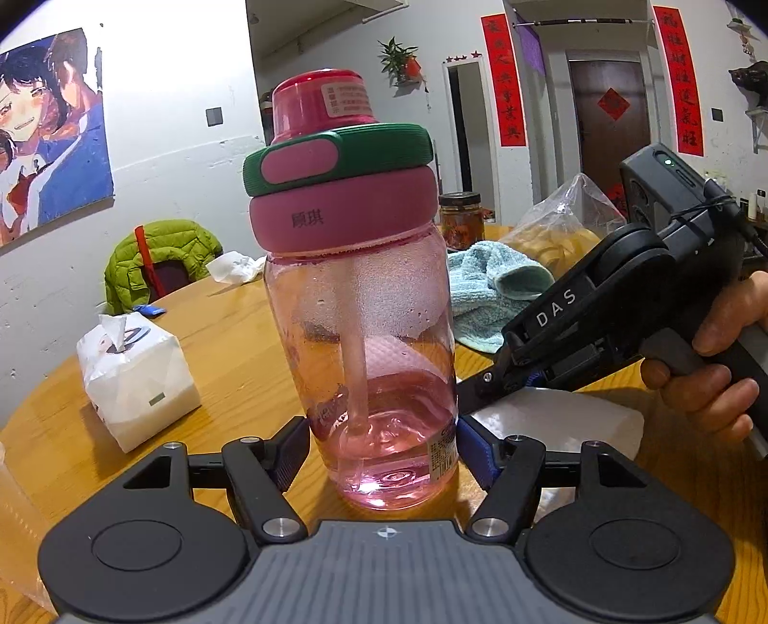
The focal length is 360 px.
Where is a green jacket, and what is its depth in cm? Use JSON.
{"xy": [174, 239], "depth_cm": 124.6}
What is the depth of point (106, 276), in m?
1.100
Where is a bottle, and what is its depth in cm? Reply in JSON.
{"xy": [342, 189], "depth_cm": 8.4}
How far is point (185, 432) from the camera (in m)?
0.246
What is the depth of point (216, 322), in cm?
45.0
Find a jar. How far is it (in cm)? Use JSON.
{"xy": [462, 224], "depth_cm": 51.8}
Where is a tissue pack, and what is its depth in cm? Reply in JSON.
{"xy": [139, 384], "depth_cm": 22.8}
